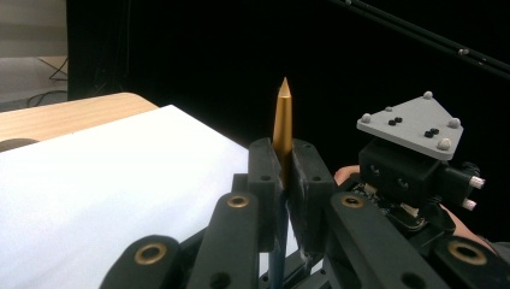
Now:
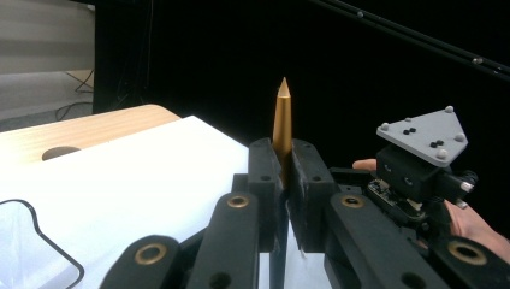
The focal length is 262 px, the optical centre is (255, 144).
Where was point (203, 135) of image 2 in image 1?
[183, 126]
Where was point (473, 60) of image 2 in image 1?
[459, 51]
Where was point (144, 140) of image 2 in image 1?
[116, 131]
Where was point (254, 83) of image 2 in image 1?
[239, 72]
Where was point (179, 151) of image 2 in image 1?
[155, 143]
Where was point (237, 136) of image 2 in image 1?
[220, 128]
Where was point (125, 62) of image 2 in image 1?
[102, 48]
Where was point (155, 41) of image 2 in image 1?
[135, 26]
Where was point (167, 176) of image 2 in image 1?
[140, 171]
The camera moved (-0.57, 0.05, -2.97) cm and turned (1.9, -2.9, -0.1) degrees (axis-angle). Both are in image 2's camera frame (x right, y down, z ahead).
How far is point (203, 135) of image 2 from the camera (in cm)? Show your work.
Match in image 1: (183, 126)
Lens distortion: small
Corrected for the turn = (183, 126) rotated by (-1.9, 2.9, 0.1) degrees = (197, 135)
Disparity in x = 197 − 203 = -6 px, too small to triangulate
Depth ≈ 50.1 cm
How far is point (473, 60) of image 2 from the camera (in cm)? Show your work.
Match in image 1: (459, 51)
Lens distortion: small
Corrected for the turn = (459, 51) rotated by (-1.9, 2.9, 0.1) degrees = (479, 57)
Disparity in x = 479 − 473 = 6 px, too small to triangulate
Depth ≈ 86.1 cm
